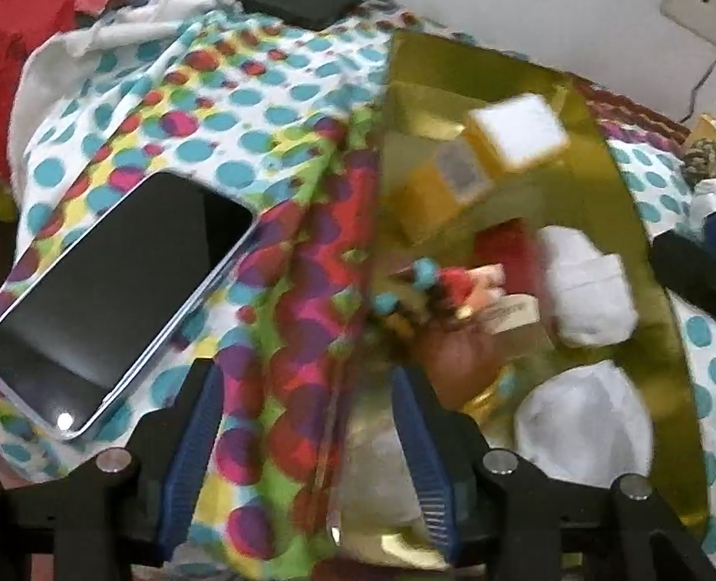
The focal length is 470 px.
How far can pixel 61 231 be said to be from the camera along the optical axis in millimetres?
220

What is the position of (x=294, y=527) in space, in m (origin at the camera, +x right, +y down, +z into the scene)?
(-0.022, 0.093, 0.166)

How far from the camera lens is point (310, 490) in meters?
0.179

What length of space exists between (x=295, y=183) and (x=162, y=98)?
0.130 meters

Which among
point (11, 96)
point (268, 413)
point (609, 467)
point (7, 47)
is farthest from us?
point (11, 96)

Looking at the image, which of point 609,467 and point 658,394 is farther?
point 658,394

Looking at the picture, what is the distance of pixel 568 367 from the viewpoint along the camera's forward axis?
226 mm

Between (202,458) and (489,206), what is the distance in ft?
0.800

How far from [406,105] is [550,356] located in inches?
8.49

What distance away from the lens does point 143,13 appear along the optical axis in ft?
1.097

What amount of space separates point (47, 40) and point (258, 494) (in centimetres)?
34.6

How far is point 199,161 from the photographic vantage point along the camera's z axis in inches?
10.67

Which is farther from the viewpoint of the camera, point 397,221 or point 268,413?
point 397,221

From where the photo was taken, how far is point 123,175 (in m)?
0.250

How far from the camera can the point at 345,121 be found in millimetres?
306

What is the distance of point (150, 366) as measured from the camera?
0.187 meters

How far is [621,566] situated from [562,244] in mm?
202

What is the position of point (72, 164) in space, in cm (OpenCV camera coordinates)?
(-19.6, -8.4, 27.3)

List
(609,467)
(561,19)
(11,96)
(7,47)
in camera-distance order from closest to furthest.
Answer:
(609,467) → (7,47) → (11,96) → (561,19)

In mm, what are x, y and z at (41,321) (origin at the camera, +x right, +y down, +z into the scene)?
(-144, 18, 181)

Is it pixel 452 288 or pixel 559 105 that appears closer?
pixel 452 288

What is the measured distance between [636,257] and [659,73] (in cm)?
36.4

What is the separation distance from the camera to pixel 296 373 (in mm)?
204
